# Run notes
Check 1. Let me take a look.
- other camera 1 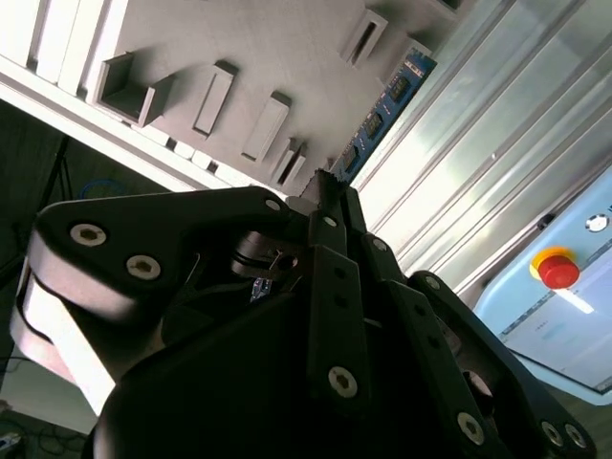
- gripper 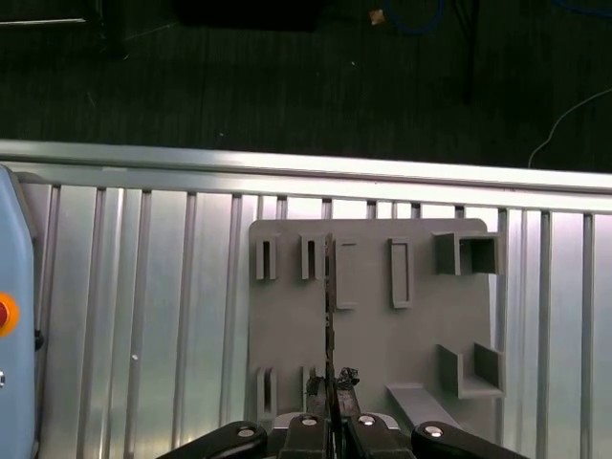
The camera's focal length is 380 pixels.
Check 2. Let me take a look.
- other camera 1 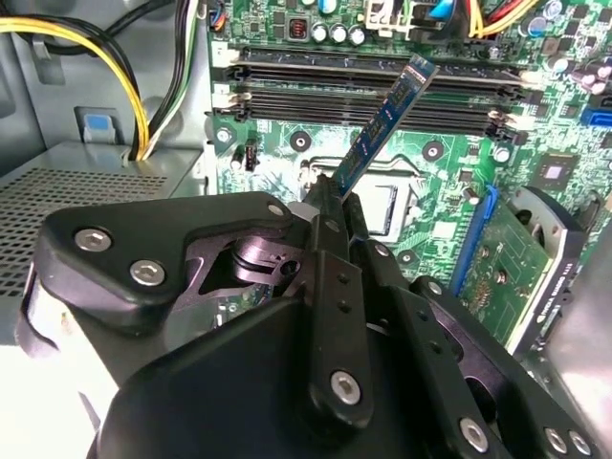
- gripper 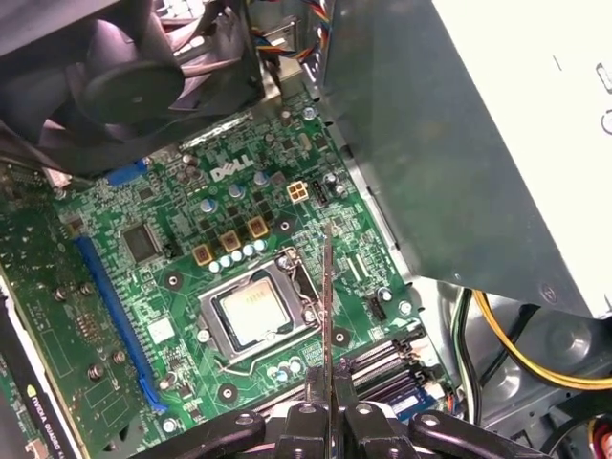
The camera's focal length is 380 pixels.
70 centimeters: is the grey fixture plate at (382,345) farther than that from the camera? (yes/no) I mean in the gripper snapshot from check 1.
no

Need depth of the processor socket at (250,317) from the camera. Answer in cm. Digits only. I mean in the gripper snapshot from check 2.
22.4

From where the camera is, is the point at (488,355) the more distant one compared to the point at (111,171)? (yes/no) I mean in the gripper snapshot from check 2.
yes

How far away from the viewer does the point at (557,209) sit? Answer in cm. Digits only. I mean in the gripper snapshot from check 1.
34.2

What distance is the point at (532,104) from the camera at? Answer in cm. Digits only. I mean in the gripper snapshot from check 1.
120.5

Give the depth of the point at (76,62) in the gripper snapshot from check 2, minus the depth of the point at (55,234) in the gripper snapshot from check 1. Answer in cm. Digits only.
-20.9

